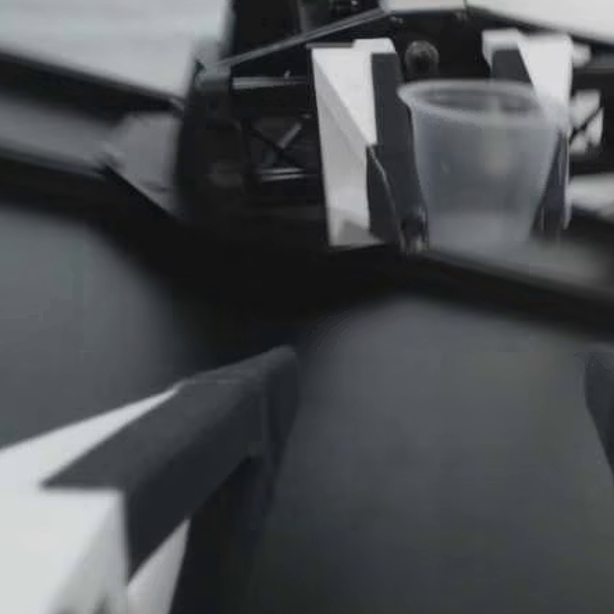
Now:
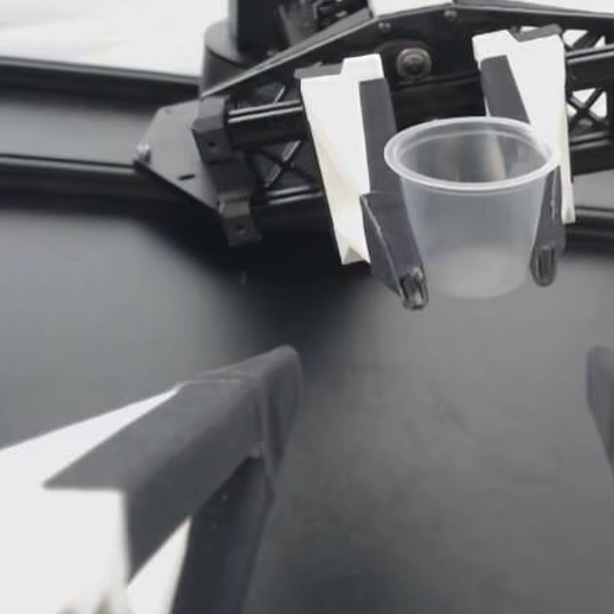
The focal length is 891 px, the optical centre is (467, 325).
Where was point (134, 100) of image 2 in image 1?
[101, 111]
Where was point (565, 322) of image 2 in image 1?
[523, 389]
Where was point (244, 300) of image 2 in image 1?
[200, 323]
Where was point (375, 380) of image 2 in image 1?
[330, 422]
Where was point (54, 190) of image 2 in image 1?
[10, 185]
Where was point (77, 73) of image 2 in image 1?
[46, 74]
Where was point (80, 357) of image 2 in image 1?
[20, 357]
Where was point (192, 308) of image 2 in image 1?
[146, 324]
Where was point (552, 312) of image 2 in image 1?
[510, 378]
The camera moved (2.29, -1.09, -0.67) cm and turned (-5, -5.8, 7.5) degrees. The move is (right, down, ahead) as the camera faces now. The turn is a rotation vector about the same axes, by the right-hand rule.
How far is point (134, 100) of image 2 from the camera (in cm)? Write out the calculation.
Same point in image 1: (101, 111)
Lens distortion: small
With the camera's turn undone = (101, 111) rotated by (5, 5.8, -7.5) degrees = (166, 80)
Disparity in x = 166 - 134 = 32 px
Pixels from centre = 166 - 467 = -301 px
Depth = (focal length × move right - pixels from centre × move ahead) / disparity = (891 × 2.29 - (-301) × (-0.67)) / 32 = (2040.39 - 201.67) / 32 = 1838.72 / 32 = 57.5 cm
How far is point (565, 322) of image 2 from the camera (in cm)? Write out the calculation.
Same point in image 1: (523, 389)
Lens distortion: small
With the camera's turn undone = (523, 389) rotated by (5, 5.8, -7.5) degrees = (617, 298)
Disparity in x = 617 - 565 = 52 px
Pixels from centre = 617 - 467 = 150 px
Depth = (focal length × move right - pixels from centre × move ahead) / disparity = (891 × 2.29 - 150 × (-0.67)) / 52 = (2040.39 - (-100.5)) / 52 = 2140.89 / 52 = 41.2 cm
